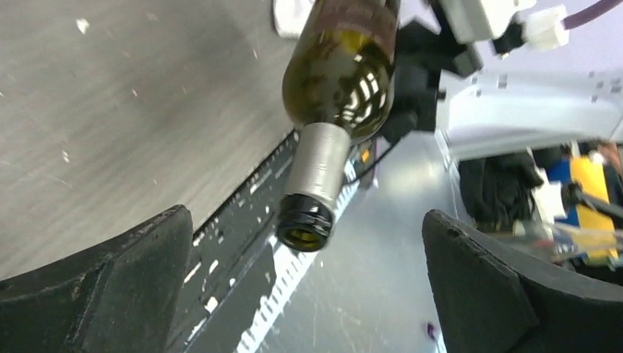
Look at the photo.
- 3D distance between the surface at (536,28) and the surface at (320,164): 14 cm
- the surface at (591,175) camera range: 128 cm
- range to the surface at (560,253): 76 cm
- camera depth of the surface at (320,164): 21 cm
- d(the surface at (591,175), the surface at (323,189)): 140 cm
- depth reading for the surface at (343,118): 23 cm
